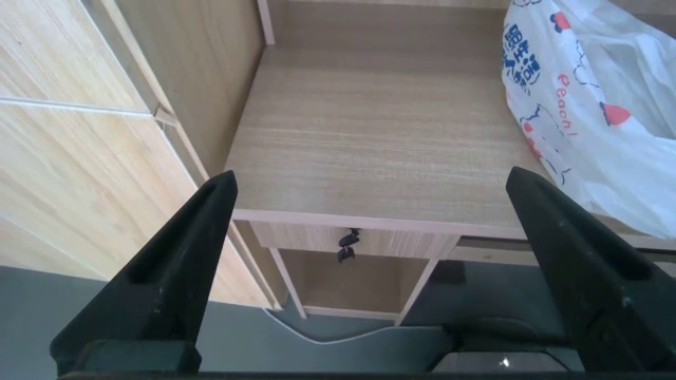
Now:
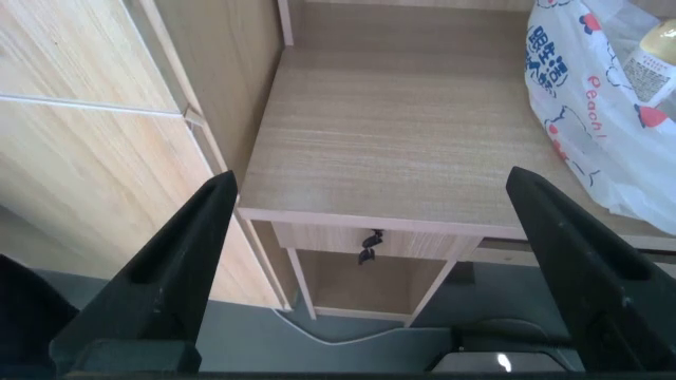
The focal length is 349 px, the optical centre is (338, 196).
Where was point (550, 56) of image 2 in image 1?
[524, 54]
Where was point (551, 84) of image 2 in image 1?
[525, 83]
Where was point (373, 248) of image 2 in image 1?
[351, 247]
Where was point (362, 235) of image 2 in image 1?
[339, 234]
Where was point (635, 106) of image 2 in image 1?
[600, 104]
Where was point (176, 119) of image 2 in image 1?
[147, 119]
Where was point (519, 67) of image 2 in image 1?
[496, 64]
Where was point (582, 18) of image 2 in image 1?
[553, 16]
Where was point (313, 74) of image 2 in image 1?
[293, 73]
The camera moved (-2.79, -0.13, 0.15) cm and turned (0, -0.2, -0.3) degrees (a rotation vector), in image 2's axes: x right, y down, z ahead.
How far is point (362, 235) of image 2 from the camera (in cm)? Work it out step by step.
In image 1: (339, 234)
Lens distortion: small
Without the rotation = (339, 234) rotated by (0, 0.2, 0.3) degrees = (340, 234)
Parallax in x = 340 - 362 = -22 px
Pixels from centre = 340 - 338 = 2 px
Depth = (focal length · move right - pixels from centre · move ahead) / parallax = (349 · (-2.79) - 2 · 0.15) / (-22) = (-973.71 - 0.3) / (-22) = -974.01 / (-22) = 44.3 cm
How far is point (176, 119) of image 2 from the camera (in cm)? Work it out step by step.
In image 1: (147, 119)
Lens distortion: small
Without the rotation = (147, 119) rotated by (0, 0.2, 0.3) degrees = (149, 118)
Parallax in x = 149 - 176 = -27 px
Pixels from centre = 149 - 338 = -189 px
Depth = (focal length · move right - pixels from centre · move ahead) / parallax = (349 · (-2.79) - (-189) · 0.15) / (-27) = (-973.71 - (-28.35)) / (-27) = -945.36 / (-27) = 35.0 cm
